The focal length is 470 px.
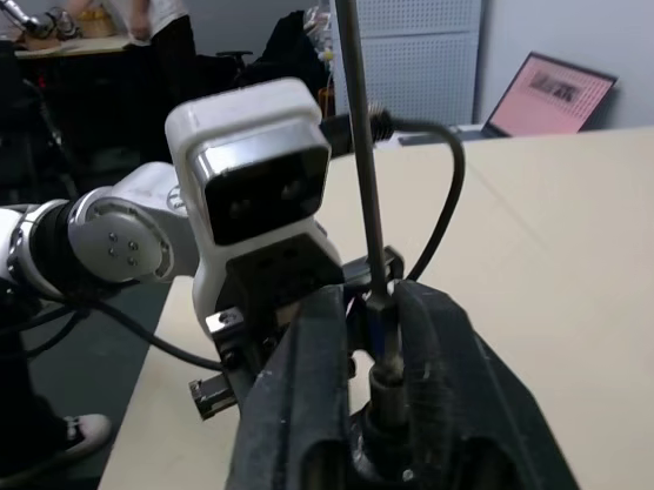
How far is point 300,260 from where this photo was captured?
172 mm

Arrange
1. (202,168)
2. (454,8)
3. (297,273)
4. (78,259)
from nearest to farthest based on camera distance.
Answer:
(202,168), (297,273), (78,259), (454,8)

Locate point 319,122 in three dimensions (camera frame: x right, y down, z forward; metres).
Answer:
(-0.002, -0.037, 0.142)

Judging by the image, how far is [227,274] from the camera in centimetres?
17.1

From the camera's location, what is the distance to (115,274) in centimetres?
26.1

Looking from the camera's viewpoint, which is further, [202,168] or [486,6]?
[486,6]

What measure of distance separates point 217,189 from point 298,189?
0.03 metres

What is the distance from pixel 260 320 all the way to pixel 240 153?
6.0 cm

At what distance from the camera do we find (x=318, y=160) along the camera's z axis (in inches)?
5.50

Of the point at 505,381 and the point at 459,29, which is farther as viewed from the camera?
the point at 459,29

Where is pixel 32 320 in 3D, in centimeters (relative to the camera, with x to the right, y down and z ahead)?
(-18.9, 4.8, 29.2)

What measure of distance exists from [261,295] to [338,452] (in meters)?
0.11

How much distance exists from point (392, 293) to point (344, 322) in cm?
1.9

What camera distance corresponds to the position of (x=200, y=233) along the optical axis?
0.525 feet

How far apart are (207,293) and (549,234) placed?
1.353ft

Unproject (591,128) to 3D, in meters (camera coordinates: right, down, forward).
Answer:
(0.494, -0.218, 0.869)

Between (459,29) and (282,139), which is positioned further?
(459,29)

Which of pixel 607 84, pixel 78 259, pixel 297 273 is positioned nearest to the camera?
pixel 297 273

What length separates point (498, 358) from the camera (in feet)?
0.23

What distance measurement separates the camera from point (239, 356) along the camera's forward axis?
0.16 m

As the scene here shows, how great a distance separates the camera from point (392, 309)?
0.304 feet

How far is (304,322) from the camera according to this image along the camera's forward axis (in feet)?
0.26

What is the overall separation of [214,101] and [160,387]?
0.27 metres
